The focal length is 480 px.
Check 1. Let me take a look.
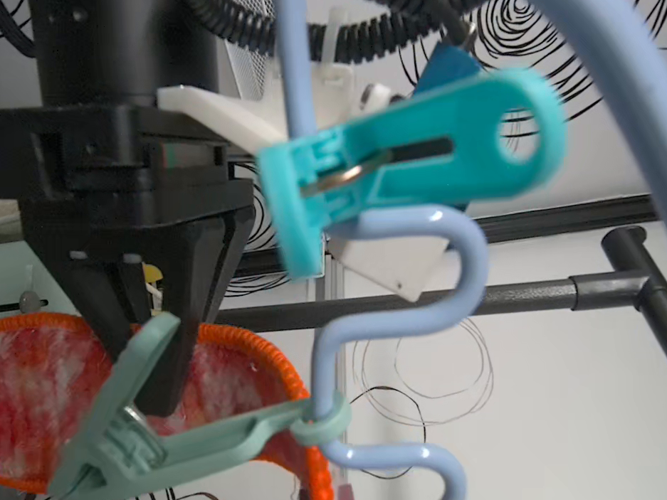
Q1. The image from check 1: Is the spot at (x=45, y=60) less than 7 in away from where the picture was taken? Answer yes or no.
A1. yes

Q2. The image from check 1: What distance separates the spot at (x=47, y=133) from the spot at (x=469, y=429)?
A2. around 23.3 in

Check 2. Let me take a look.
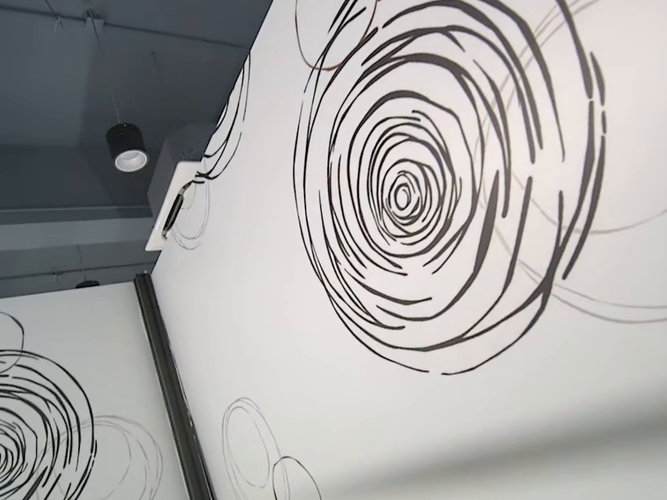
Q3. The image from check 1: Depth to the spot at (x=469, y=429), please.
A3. around 23.7 in

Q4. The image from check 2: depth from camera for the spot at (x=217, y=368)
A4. around 30.1 in

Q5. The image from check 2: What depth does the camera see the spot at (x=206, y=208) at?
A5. around 28.3 in

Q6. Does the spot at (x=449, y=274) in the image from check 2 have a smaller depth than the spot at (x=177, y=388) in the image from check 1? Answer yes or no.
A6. no

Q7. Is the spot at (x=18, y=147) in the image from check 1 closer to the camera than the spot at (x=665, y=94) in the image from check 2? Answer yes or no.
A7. yes

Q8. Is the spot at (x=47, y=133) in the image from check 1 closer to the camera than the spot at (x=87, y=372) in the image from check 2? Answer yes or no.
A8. yes

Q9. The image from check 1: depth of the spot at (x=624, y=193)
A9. around 31.0 in

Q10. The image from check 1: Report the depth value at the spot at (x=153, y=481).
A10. around 4.4 in

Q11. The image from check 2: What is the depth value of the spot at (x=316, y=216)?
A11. around 20.3 in

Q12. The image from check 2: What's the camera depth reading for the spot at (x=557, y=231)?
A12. around 12.9 in

